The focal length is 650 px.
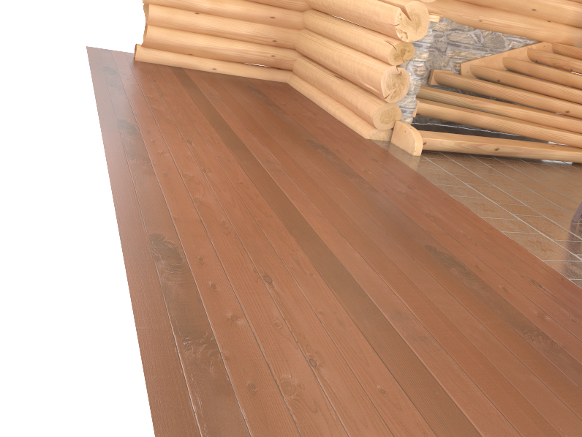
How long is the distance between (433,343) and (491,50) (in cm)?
680

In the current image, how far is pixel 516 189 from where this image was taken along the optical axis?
6.65 metres

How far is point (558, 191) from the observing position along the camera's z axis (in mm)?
6939

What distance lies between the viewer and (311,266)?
3.97 m

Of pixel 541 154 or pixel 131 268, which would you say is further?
pixel 541 154

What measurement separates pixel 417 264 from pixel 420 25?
12.4ft

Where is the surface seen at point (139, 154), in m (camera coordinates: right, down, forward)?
(-1.24, -0.52, 5.37)

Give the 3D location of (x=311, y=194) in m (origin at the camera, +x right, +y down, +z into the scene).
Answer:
(0.16, -0.20, 5.26)

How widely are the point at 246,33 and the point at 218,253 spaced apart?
21.4ft

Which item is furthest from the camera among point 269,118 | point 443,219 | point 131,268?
point 269,118

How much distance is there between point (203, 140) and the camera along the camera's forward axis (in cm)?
615

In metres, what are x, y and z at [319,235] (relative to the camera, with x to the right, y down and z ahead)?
(0.19, 0.12, 4.46)

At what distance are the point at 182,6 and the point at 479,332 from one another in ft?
23.9

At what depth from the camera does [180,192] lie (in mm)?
4746

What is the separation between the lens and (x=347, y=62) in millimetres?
8139

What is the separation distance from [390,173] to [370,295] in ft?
9.02

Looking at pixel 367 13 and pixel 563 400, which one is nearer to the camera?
pixel 563 400

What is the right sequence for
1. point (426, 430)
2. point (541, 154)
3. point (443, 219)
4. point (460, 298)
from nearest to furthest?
point (426, 430) < point (460, 298) < point (443, 219) < point (541, 154)

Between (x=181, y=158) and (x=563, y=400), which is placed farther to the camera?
(x=181, y=158)

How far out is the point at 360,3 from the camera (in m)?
7.77

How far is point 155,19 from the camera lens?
9237 mm

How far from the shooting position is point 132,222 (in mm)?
4094

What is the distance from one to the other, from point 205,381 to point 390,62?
5306 mm
